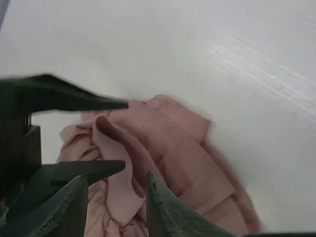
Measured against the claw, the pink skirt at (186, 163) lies right.
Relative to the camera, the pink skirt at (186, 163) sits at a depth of 0.33m.
